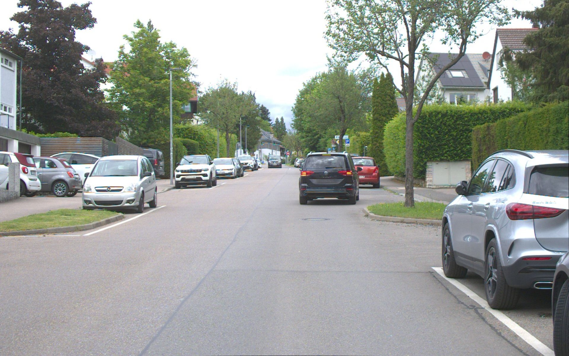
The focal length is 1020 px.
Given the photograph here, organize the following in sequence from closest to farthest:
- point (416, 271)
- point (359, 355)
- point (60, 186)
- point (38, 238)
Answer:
point (359, 355) < point (416, 271) < point (38, 238) < point (60, 186)

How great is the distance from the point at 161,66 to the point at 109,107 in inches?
192

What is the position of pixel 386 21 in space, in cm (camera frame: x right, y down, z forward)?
(252, -370, 2476)

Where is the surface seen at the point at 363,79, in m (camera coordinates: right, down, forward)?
(6.36, -7.39, 79.56)

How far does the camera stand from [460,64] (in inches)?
990

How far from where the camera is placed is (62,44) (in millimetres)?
64716

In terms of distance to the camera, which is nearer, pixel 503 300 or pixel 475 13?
pixel 503 300

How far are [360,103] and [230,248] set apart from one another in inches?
2426

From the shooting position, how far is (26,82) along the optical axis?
189 ft

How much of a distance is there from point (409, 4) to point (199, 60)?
4580cm

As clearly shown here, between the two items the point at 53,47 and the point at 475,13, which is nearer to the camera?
the point at 475,13

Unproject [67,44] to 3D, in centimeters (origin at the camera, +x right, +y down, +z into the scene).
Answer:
(-1379, -828, 6495)

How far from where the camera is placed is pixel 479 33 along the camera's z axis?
2501 cm

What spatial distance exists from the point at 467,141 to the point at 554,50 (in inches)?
740

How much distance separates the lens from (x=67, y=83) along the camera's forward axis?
211ft

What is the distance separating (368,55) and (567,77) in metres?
6.62

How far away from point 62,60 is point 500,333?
57.8 metres

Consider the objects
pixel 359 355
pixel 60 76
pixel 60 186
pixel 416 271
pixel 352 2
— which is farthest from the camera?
pixel 60 76

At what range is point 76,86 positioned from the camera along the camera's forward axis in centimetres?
6398

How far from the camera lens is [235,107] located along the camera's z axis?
77.9 metres

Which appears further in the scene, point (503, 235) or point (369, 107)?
point (369, 107)

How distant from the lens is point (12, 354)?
26.6ft

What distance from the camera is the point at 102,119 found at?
63.6m
